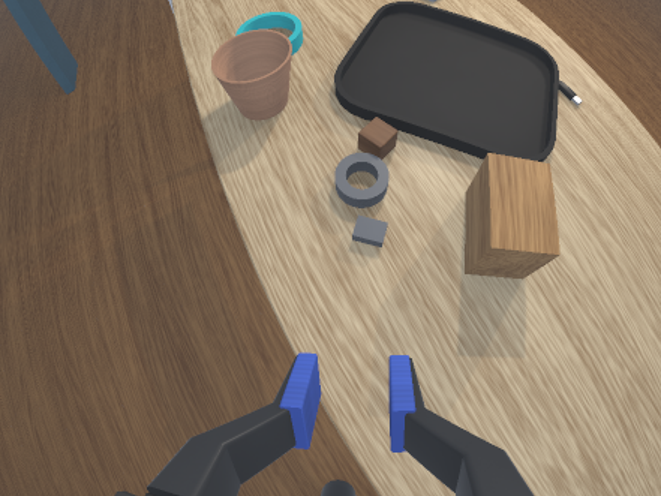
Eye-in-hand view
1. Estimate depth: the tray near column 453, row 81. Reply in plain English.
That's 0.406 m.
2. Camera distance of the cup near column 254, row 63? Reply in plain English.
The cup near column 254, row 63 sits about 0.393 m away.
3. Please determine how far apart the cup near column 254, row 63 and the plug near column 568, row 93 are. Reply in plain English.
Somewhere around 0.424 m.
